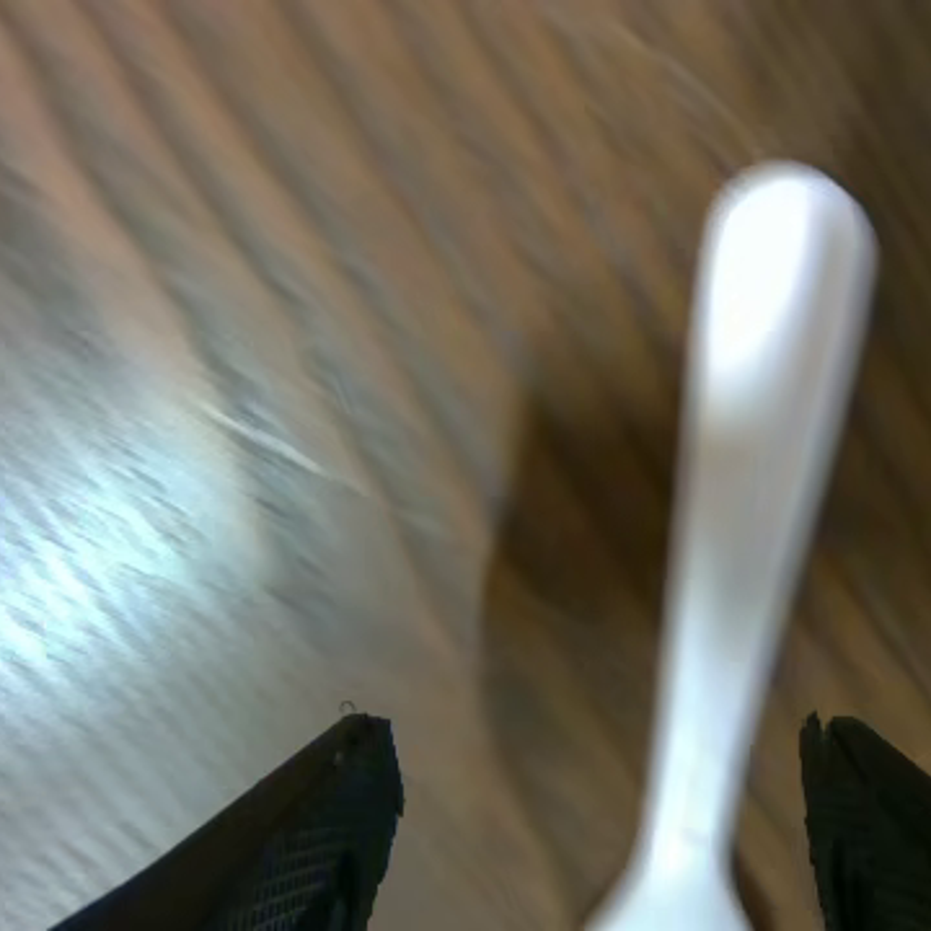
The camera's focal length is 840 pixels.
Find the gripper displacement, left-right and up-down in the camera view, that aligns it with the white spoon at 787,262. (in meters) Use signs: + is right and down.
[+0.029, -0.046]
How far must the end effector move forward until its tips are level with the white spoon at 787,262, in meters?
0.049
